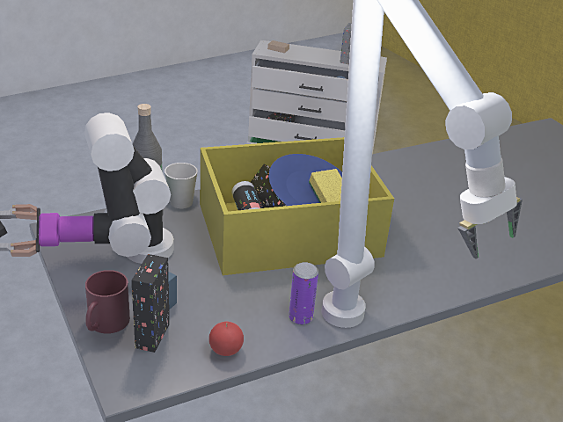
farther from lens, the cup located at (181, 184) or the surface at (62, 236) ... the cup located at (181, 184)
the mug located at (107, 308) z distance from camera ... 1.5 meters
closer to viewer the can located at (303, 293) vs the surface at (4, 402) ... the can located at (303, 293)
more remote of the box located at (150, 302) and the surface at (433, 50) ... the box located at (150, 302)
